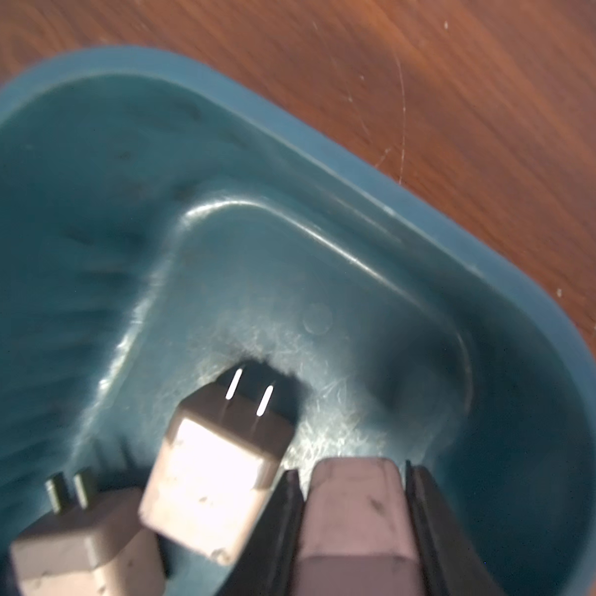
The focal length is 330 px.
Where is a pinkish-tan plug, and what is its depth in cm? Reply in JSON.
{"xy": [355, 521], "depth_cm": 7.0}
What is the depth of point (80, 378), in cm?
13.7
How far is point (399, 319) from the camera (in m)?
0.131
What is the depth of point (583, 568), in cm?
7.4
